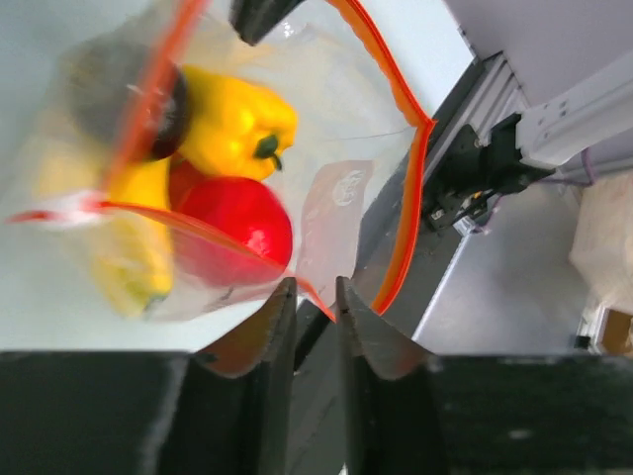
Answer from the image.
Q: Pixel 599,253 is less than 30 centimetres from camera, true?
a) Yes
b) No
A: b
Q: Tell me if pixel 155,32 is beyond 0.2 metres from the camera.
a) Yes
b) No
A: a
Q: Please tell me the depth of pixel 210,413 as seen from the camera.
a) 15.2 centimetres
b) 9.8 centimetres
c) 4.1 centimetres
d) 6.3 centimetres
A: c
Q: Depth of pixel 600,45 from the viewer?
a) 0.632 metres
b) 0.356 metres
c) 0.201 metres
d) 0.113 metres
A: a
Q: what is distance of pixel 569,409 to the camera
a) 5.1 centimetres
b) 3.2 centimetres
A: b
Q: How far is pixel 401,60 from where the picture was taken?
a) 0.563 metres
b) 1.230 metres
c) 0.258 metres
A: a
